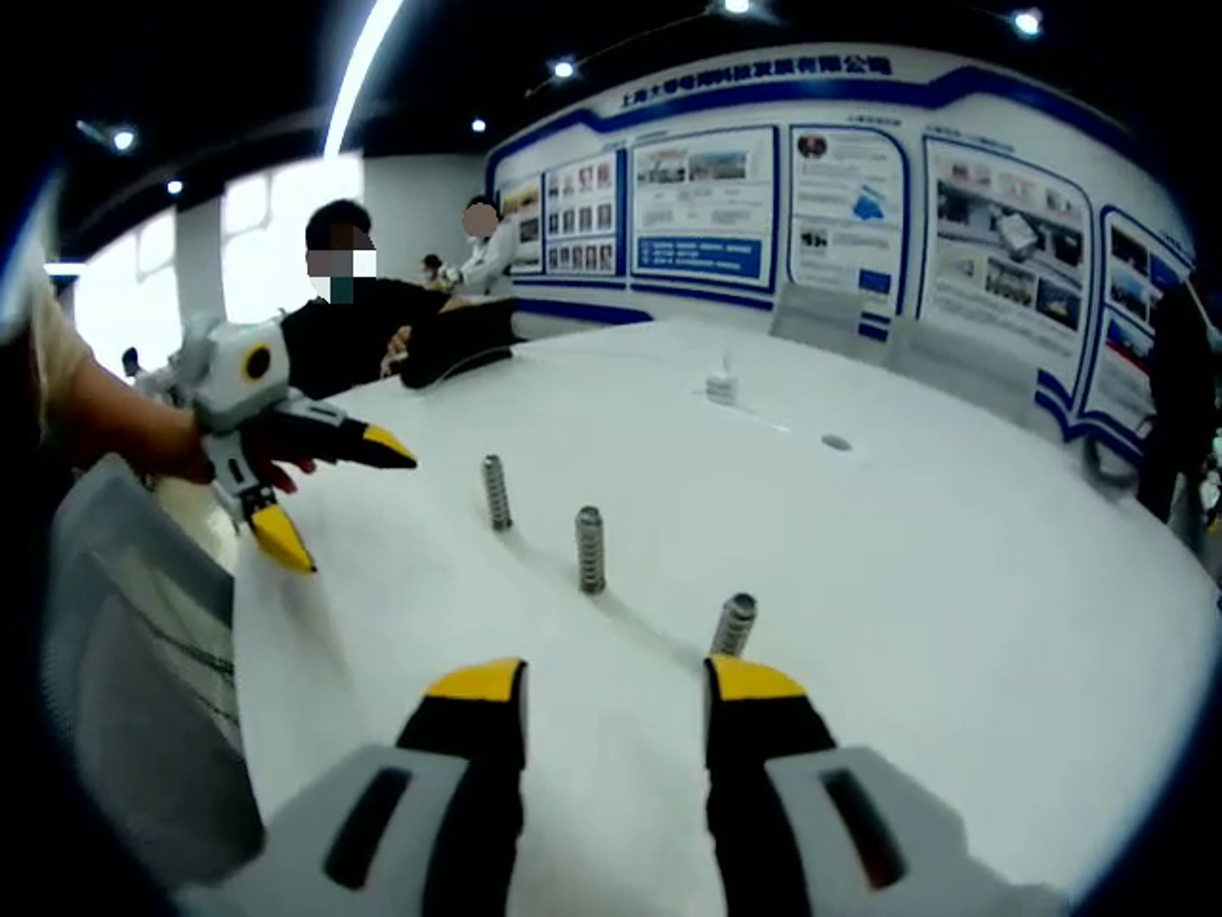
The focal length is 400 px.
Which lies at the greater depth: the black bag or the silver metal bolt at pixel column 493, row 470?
It's the black bag.
